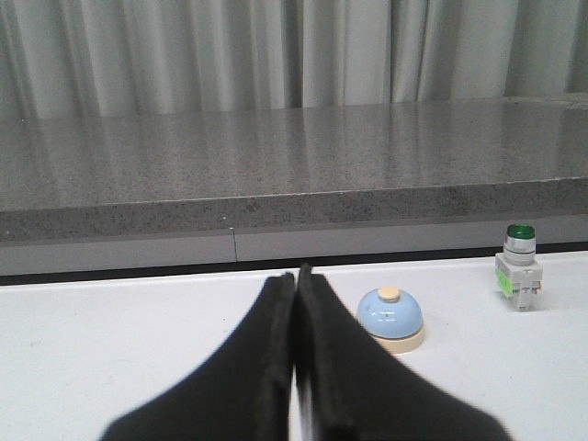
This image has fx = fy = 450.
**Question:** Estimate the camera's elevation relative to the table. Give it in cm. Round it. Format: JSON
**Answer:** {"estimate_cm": 27}

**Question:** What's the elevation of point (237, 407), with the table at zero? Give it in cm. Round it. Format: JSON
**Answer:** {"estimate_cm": 22}

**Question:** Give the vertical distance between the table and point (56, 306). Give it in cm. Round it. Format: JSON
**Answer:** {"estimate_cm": 0}

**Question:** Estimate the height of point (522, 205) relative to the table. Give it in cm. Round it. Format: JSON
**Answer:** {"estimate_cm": 7}

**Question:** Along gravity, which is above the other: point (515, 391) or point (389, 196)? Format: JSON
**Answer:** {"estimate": "point (389, 196)"}

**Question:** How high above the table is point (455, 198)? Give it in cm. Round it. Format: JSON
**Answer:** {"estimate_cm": 8}

